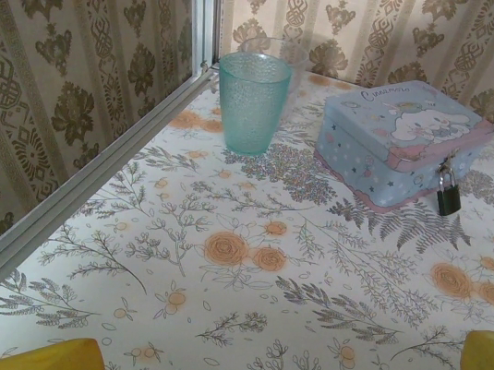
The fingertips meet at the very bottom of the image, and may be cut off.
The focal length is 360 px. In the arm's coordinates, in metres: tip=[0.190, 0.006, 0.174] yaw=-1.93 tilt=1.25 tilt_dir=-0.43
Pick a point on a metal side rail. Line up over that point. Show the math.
Metal side rail: pixel (87, 184)
Spot straight below the gripper: below the picture
Offset right in the picture ≈ -0.170 m
Offset up in the picture ≈ 0.253 m
Picture right, in the arm's axes = (cos(yaw), sin(yaw)) = (cos(-1.93), sin(-1.93)) = (-0.352, -0.936)
Picture up, in the arm's axes = (-sin(yaw), cos(yaw)) = (0.936, -0.352)
Move = offset right · picture right + offset up · picture up = -0.170 · (-0.352, -0.936) + 0.253 · (0.936, -0.352) = (0.297, 0.070) m
New position = tip + move = (0.190, 0.006) + (0.297, 0.070) = (0.487, 0.076) m
Length of the move = √(0.297² + 0.070²) = 0.305 m
Lined up before moving (within 0.02 m)? 0.305 ≥ 0.02, so no
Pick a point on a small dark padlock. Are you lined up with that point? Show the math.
Small dark padlock: pixel (448, 197)
Spot straight below the gripper: below the picture
Offset right in the picture ≈ 0.220 m
Offset up in the picture ≈ 0.260 m
Picture right, in the arm's axes = (cos(yaw), sin(yaw)) = (cos(-1.93), sin(-1.93)) = (-0.352, -0.936)
Picture up, in the arm's axes = (-sin(yaw), cos(yaw)) = (0.936, -0.352)
Move = offset right · picture right + offset up · picture up = 0.220 · (-0.352, -0.936) + 0.260 · (0.936, -0.352) = (0.166, -0.297) m
New position = tip + move = (0.190, 0.006) + (0.166, -0.297) = (0.356, -0.291) m
Length of the move = √(0.166² + (-0.297)²) = 0.340 m
Lined up (within 0.02 m)? 0.340 ≥ 0.02, so no
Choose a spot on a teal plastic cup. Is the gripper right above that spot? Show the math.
Teal plastic cup: pixel (254, 100)
Spot straight below the gripper: below the picture
Offset right in the picture ≈ -0.007 m
Offset up in the picture ≈ 0.306 m
Picture right, in the arm's axes = (cos(yaw), sin(yaw)) = (cos(-1.93), sin(-1.93)) = (-0.352, -0.936)
Picture up, in the arm's axes = (-sin(yaw), cos(yaw)) = (0.936, -0.352)
Move = offset right · picture right + offset up · picture up = -0.007 · (-0.352, -0.936) + 0.306 · (0.936, -0.352) = (0.289, -0.101) m
New position = tip + move = (0.190, 0.006) + (0.289, -0.101) = (0.479, -0.095) m
Length of the move = √(0.289² + (-0.101)²) = 0.306 m
Lined up (within 0.02 m)? 0.306 ≥ 0.02, so no
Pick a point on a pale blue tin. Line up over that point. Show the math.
Pale blue tin: pixel (402, 139)
Spot straight below the gripper: below the picture
Offset right in the picture ≈ 0.146 m
Offset up in the picture ≈ 0.275 m
Picture right, in the arm's axes = (cos(yaw), sin(yaw)) = (cos(-1.93), sin(-1.93)) = (-0.352, -0.936)
Picture up, in the arm's axes = (-sin(yaw), cos(yaw)) = (0.936, -0.352)
Move = offset right · picture right + offset up · picture up = 0.146 · (-0.352, -0.936) + 0.275 · (0.936, -0.352) = (0.206, -0.233) m
New position = tip + move = (0.190, 0.006) + (0.206, -0.233) = (0.396, -0.227) m
Length of the move = √(0.206² + (-0.233)²) = 0.311 m
Lined up before moving (within 0.02 m)? 0.311 ≥ 0.02, so no
